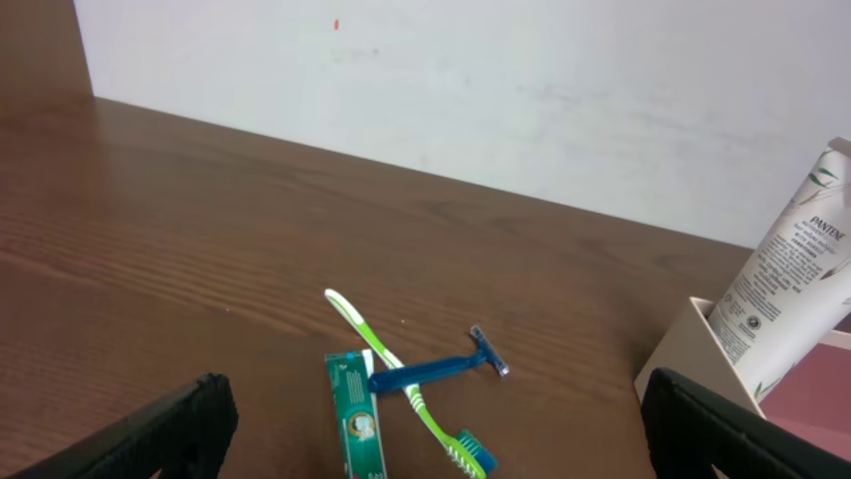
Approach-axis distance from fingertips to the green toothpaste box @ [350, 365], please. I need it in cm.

15.6

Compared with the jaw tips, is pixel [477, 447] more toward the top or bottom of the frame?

bottom

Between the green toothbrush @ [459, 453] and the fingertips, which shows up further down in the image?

the green toothbrush @ [459, 453]

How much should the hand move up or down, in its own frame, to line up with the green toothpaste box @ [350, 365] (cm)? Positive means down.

+13.3

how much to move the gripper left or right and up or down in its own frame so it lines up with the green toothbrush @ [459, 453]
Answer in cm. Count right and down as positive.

(+1.8, +15.3)

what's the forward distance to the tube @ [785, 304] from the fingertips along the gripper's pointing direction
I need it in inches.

5.2

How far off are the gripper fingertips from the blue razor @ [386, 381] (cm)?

19.8

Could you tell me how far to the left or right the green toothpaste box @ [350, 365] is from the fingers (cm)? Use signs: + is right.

-5.3

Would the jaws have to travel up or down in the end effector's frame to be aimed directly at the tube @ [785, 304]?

down

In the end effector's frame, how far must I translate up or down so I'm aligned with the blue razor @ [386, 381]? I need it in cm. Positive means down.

+13.4

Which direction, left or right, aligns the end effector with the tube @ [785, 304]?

right

